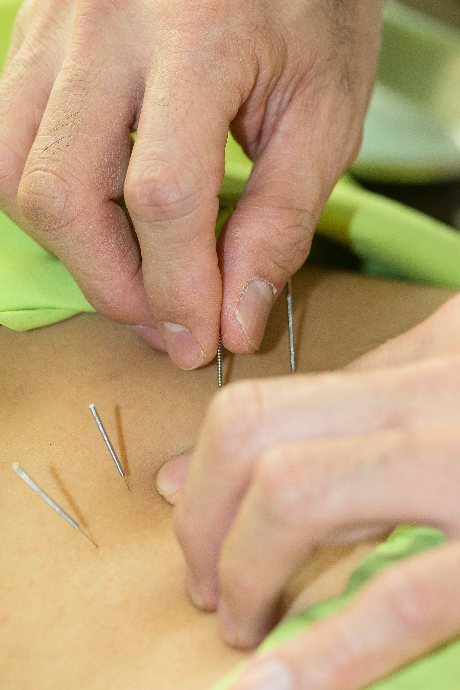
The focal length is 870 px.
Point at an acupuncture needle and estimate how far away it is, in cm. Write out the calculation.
Location: (290, 322)
Edges: (289, 278), (292, 370)
Apparent size = √((292 − 289)² + (370 − 278)²) = 92 px
True size ≈ 2.2 cm
Distance = focal length × true size / apparent size = 870 × 2.2 / 92 = 20.8 cm
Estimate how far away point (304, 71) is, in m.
0.198
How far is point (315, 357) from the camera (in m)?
0.205
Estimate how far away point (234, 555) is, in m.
0.132
